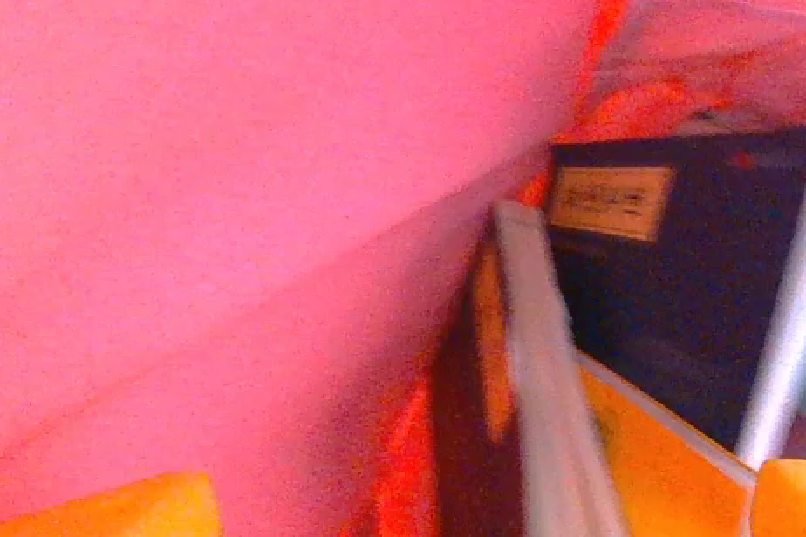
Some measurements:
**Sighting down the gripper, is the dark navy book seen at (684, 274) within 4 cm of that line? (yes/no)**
No.

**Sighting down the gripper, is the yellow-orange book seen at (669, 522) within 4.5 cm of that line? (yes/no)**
No.

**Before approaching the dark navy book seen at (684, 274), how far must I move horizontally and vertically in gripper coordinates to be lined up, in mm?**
It's 69 mm right and 39 mm down in the gripper's frame.

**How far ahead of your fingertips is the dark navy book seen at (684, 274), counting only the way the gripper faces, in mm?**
135 mm or so.

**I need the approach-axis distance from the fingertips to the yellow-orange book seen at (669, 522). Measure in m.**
0.065 m ahead.

